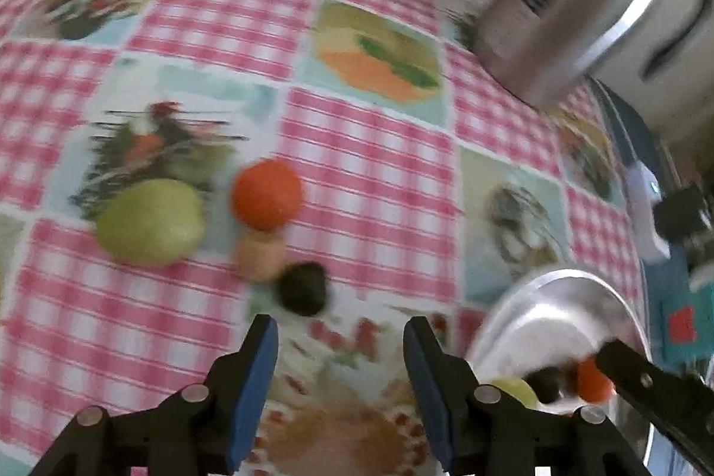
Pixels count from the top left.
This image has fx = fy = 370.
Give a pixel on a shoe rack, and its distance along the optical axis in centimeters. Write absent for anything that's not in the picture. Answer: absent
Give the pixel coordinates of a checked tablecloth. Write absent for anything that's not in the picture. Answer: column 343, row 143
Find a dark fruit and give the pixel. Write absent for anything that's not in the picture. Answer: column 304, row 289
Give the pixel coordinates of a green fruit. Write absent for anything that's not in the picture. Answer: column 151, row 221
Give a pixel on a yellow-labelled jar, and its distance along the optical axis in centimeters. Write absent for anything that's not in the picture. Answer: absent
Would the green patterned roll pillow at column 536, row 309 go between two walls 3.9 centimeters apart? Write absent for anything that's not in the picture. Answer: absent
